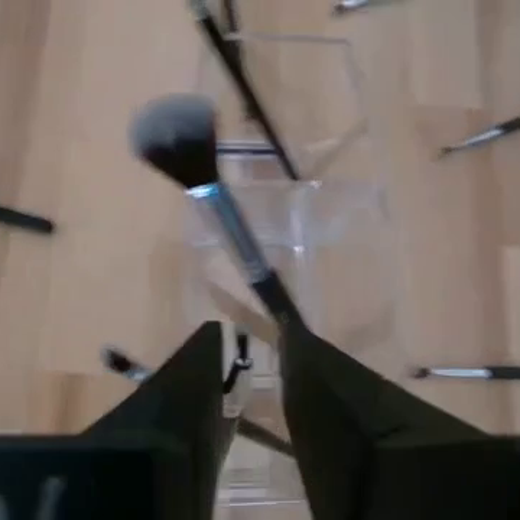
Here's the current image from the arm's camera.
Input: whats the distance to the makeup brush @ (228,230) from the gripper fingers
A: 4.1 cm B: 2.3 cm
Output: A
